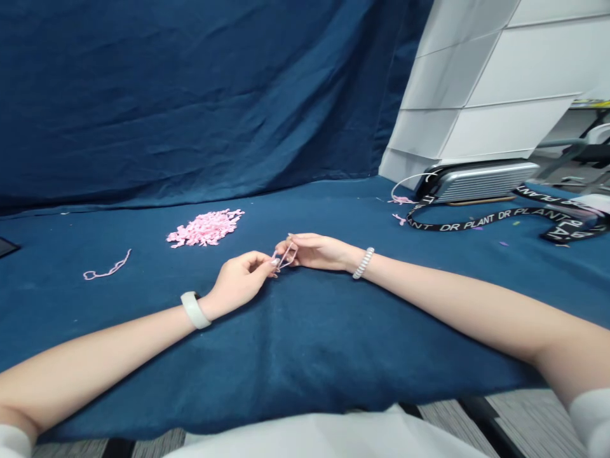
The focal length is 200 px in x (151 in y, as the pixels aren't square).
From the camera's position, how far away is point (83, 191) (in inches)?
19.69

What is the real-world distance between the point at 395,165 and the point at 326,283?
23.25 inches

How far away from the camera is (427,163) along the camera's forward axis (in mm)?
574

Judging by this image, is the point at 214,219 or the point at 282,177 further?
the point at 282,177

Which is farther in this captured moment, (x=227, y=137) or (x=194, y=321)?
(x=227, y=137)

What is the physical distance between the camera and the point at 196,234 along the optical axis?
419 millimetres

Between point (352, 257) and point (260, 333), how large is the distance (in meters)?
0.184

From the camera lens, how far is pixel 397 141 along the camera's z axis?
0.651 metres

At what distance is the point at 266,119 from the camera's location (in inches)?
20.51

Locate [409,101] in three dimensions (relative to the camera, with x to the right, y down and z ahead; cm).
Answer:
(25.9, -43.4, 56.7)

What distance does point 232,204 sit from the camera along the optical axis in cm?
59.0

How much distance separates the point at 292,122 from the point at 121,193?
64.0 centimetres

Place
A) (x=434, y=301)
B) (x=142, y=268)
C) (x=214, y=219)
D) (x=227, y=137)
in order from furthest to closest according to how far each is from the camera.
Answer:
(x=227, y=137), (x=214, y=219), (x=142, y=268), (x=434, y=301)

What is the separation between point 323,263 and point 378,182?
1.750 ft

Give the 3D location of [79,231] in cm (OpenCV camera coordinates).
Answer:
(-59.0, 0.9, 43.0)

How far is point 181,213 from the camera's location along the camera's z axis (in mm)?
531

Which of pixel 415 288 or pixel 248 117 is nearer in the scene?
pixel 415 288

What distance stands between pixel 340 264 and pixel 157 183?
0.653 metres

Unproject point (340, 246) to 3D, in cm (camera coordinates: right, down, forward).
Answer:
(5.1, 3.5, 31.2)

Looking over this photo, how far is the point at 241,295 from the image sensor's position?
250mm

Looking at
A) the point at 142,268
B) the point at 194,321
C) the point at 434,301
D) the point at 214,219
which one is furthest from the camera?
the point at 214,219

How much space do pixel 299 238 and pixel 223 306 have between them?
0.519 feet

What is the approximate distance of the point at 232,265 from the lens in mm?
267
